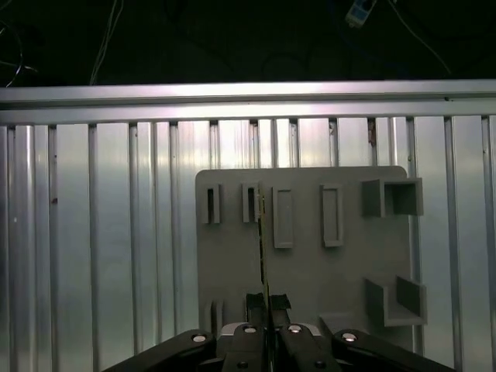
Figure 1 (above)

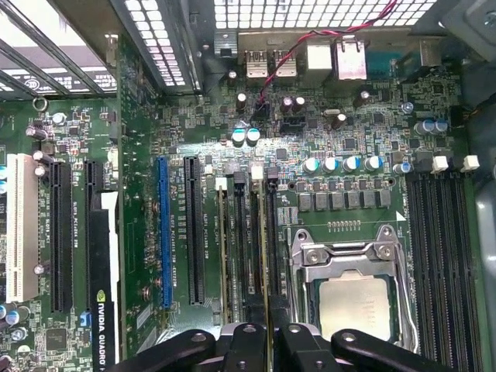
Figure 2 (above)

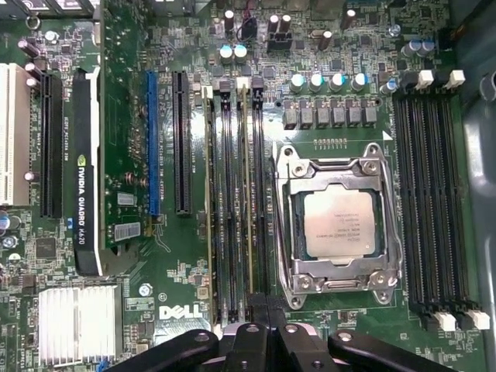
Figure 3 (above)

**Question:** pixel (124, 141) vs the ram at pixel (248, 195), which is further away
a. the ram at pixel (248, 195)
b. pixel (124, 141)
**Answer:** a

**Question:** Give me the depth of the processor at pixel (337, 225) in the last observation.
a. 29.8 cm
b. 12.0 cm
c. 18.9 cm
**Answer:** c

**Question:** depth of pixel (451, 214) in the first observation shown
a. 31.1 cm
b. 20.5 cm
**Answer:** a

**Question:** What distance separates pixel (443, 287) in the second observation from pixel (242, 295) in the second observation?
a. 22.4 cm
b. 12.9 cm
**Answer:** b

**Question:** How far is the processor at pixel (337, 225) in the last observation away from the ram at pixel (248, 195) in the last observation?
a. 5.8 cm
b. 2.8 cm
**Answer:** a

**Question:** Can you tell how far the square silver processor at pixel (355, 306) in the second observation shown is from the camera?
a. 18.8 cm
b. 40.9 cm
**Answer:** a

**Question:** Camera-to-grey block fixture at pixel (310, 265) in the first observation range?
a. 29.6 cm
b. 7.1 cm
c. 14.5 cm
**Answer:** a

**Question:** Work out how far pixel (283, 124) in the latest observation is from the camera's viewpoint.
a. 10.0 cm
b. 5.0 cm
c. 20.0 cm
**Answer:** c

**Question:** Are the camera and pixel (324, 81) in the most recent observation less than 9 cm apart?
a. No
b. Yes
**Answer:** a

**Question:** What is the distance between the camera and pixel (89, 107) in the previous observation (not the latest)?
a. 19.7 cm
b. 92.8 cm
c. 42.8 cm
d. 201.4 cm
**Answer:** a

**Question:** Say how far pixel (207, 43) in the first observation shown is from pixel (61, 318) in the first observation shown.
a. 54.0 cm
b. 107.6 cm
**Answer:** b

